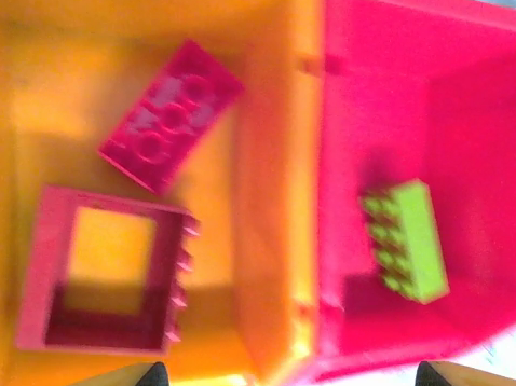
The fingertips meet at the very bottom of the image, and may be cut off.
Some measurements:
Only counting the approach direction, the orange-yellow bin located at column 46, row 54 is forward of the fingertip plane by 4.9 inches.
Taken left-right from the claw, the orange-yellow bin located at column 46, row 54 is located 4.1 inches left.
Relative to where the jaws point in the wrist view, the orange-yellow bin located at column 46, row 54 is 2.4 inches up.
